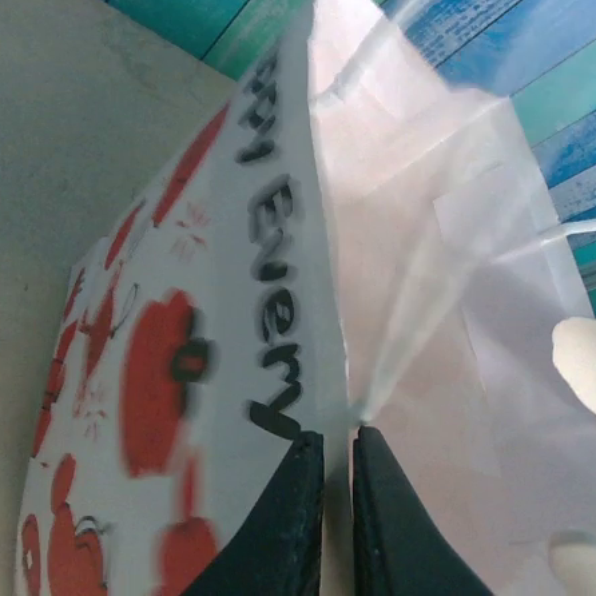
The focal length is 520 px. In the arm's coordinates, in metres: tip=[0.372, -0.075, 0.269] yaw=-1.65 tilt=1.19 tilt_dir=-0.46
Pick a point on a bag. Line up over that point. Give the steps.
Bag: at (289, 242)
Spot straight below the gripper: (221, 487)
Offset right in the image ≈ -0.008 m (measured parallel to the ground, though from here the point appears right of the landing spot)
Offset up in the image ≈ 0.050 m
Image right, in the arm's axes = (cos(yaw), sin(yaw)) = (cos(-1.65), sin(-1.65)) = (-0.079, -0.997)
Image up, in the arm's axes = (-sin(yaw), cos(yaw)) = (0.997, -0.079)
Move = offset right × image right + offset up × image up = -0.008 × (-0.079, -0.997) + 0.050 × (0.997, -0.079) = (0.050, 0.004) m
New position = tip + move = (0.372, -0.075) + (0.050, 0.004) = (0.422, -0.071) m
Length of the move = √(0.050² + 0.004²) = 0.050 m
Lined up already (within 0.02 m)? 0.050 ≥ 0.02, so no
